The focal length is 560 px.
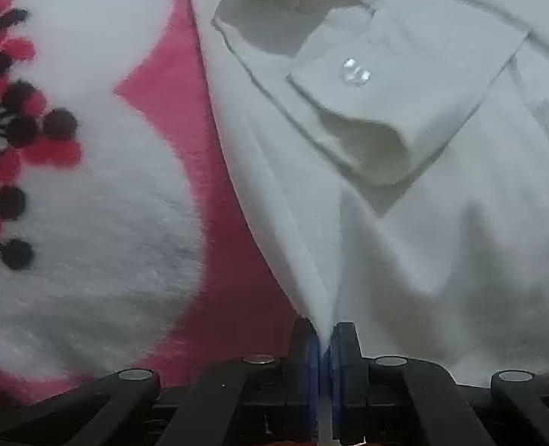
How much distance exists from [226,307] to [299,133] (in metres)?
0.064

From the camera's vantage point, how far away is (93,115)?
0.170m

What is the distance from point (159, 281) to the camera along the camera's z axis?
0.589ft

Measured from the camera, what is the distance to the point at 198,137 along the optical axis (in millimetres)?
182

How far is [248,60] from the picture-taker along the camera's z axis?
0.645 ft

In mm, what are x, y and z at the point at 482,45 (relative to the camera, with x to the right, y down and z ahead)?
(106, -91, 267)

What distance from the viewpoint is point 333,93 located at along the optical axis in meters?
0.202

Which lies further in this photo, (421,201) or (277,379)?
(421,201)

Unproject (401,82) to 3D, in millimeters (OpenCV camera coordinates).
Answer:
(50, -56, 214)

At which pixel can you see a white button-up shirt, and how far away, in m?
[399, 127], 0.189 m

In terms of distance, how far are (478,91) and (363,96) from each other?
7.0 centimetres

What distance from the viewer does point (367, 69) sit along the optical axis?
215 mm

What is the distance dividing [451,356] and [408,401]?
0.137 meters

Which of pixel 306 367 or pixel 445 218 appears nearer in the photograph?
pixel 306 367

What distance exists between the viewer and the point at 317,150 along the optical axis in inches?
7.58

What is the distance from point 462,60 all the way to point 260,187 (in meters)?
0.150

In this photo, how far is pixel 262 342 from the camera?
0.199m

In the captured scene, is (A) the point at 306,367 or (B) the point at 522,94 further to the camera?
(B) the point at 522,94
